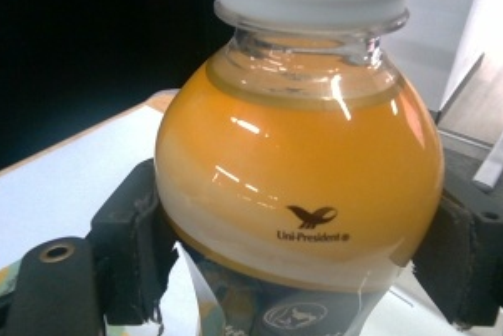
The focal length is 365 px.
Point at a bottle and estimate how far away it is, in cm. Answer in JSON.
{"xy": [298, 176], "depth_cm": 6.0}
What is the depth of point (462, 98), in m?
1.747
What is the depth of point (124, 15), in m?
1.215
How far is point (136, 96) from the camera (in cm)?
137.4
